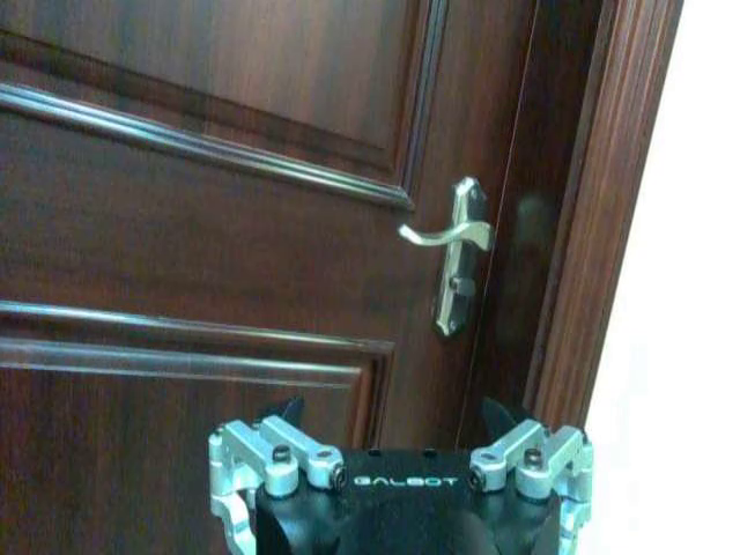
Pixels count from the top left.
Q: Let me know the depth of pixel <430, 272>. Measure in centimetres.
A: 46.8 centimetres
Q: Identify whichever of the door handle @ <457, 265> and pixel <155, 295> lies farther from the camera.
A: the door handle @ <457, 265>
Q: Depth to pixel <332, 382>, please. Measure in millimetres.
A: 452 millimetres
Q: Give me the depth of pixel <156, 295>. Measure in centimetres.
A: 36.8 centimetres
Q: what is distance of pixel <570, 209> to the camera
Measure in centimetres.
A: 39.9 centimetres
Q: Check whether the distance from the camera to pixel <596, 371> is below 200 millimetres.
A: no
